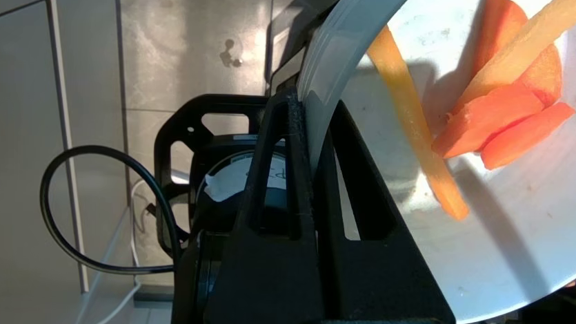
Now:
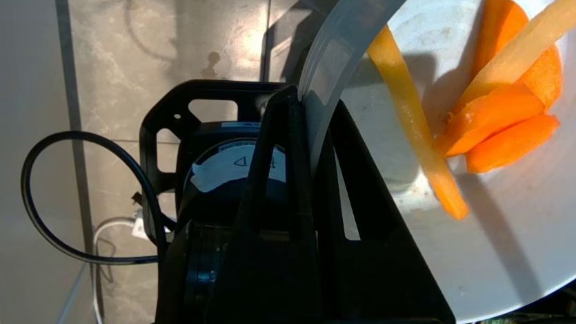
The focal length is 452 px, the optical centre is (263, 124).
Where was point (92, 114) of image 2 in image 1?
[134, 89]
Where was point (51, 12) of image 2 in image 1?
[112, 6]
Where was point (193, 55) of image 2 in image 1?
[214, 42]
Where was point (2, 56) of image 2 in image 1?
[86, 33]
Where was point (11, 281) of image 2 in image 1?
[86, 196]
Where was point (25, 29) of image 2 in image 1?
[97, 16]
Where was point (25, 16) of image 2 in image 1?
[97, 8]
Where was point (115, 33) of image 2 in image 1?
[155, 25]
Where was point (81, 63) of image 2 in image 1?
[128, 48]
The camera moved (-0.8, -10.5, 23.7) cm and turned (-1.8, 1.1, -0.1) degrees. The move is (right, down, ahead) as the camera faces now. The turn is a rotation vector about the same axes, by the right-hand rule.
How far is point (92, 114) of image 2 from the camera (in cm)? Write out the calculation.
Same point in image 1: (134, 89)
Lens distortion: small
Without the rotation = (134, 89) rotated by (1.8, -1.1, 0.1) degrees = (124, 74)
Disparity in y = 74 - 114 = -40 px
Pixels from centre = 74 - 124 = -50 px
Depth = (focal length * move down - pixels from centre * move ahead) / disparity = (452 * (-10.5) - (-50) * 23.7) / (-40) = (-4746 - (-1185)) / (-40) = -3561 / (-40) = 89.0 cm
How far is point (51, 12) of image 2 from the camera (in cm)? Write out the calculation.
Same point in image 1: (112, 6)
Lens distortion: small
Without the rotation = (112, 6) rotated by (1.8, -1.1, 0.1) degrees = (101, -10)
Disparity in x = 101 - 51 = 50 px
Pixels from centre = 101 - 263 = -162 px
Depth = (focal length * move right - pixels from centre * move ahead) / disparity = (452 * (-0.8) - (-162) * 23.7) / 50 = (-361.6 - (-3839.4)) / 50 = 3477.8 / 50 = 69.6 cm
